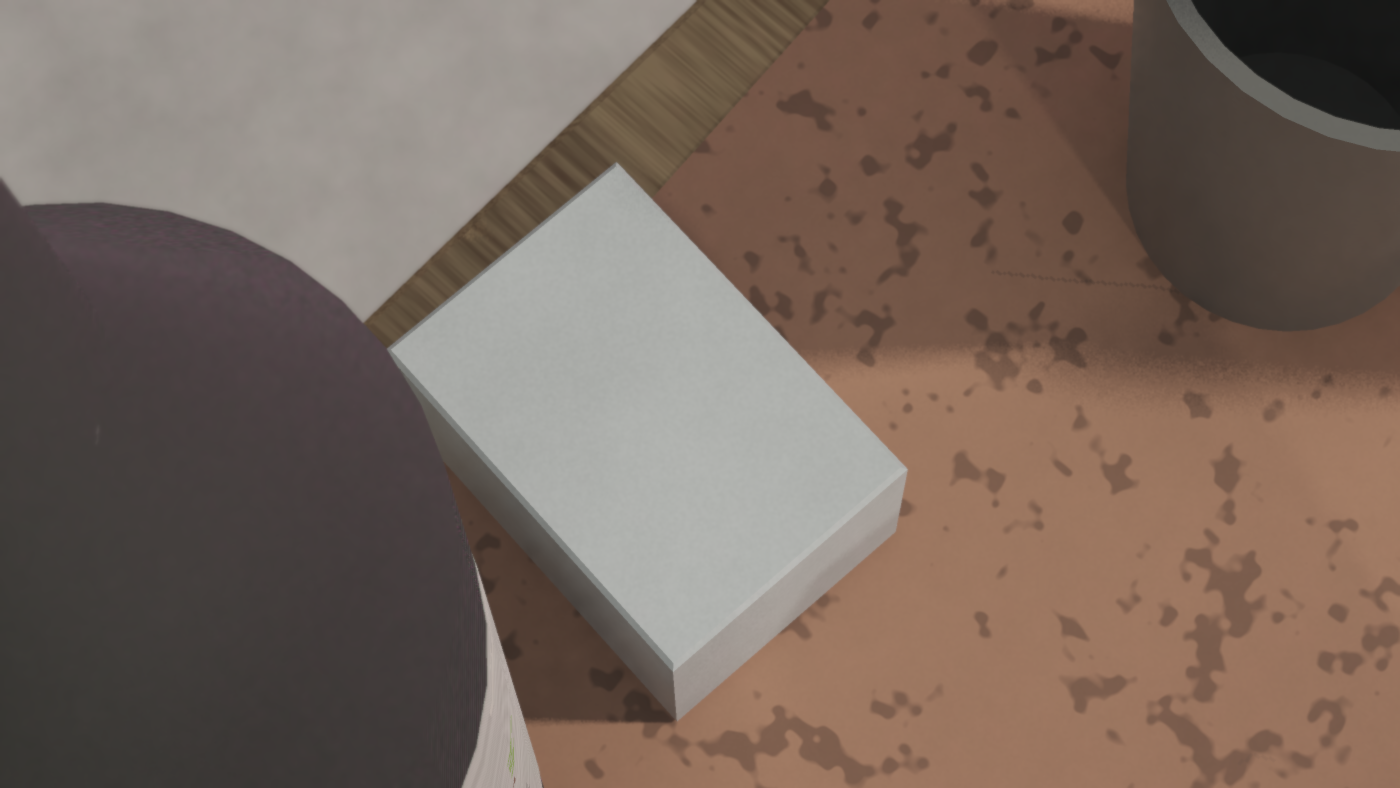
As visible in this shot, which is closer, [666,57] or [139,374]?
[139,374]

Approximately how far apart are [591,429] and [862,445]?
4.0 centimetres

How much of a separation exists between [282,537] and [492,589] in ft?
0.722

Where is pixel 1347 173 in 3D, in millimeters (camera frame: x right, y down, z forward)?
(86, -29, 399)

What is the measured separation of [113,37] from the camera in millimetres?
1484

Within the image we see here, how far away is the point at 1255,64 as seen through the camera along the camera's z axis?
0.495 meters

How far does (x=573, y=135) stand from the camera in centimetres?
49.7

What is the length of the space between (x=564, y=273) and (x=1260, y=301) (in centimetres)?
11.0

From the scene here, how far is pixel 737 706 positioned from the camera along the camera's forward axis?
46.6 centimetres

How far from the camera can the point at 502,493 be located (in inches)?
17.67

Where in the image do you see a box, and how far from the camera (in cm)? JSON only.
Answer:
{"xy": [649, 439], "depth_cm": 44.2}

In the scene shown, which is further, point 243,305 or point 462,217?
point 462,217

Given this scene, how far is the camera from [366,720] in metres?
0.268

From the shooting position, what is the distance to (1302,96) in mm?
493

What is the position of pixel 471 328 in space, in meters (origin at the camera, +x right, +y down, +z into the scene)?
(-0.034, -0.010, 0.448)

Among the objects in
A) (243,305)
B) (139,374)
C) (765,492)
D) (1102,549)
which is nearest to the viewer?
(139,374)

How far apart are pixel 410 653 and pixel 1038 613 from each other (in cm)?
21.3

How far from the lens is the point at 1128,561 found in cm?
47.3
